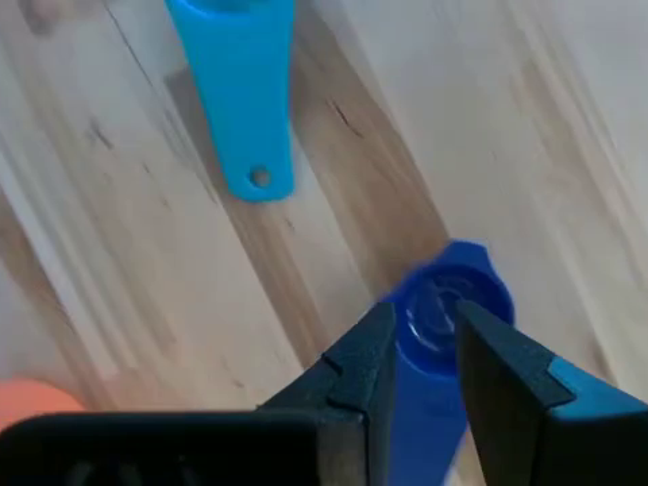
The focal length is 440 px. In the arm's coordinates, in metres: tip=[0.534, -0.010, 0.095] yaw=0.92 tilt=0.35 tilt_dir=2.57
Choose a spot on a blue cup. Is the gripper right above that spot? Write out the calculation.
Blue cup: pixel (440, 317)
Going straight down, the gripper lands at: (418, 286)
Error right in the picture ≈ 0.011 m
Error up in the picture ≈ -0.016 m
Picture right, in the arm's axes = (cos(yaw), sin(yaw)) = (cos(0.92), sin(0.92)) = (0.606, 0.796)
Picture up, in the arm's axes = (-sin(yaw), cos(yaw)) = (-0.796, 0.606)
Move = error right * picture right + error up * picture up = 0.011 * (0.606, 0.796) + (-0.016) * (-0.796, 0.606) = (0.019, -0.001) m
Target = tip + move = (0.534, -0.010) + (0.019, -0.001) = (0.553, -0.011) m
Length of the move = sqrt(0.019^2 + (-0.001)^2) = 0.019 m
Lined up (within 0.02 m)? 0.019 < 0.02, so yes
